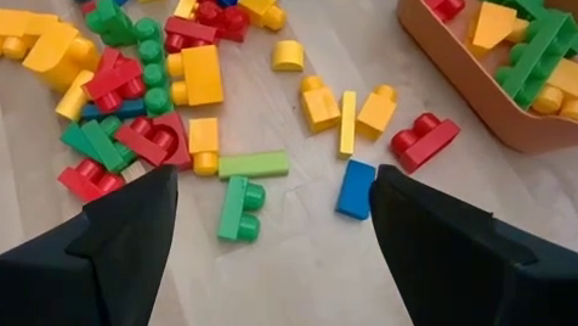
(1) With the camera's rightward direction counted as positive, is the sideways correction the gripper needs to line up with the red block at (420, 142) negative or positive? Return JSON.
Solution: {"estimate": "positive"}
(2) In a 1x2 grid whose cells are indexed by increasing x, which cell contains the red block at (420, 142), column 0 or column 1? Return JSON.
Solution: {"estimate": "column 1"}
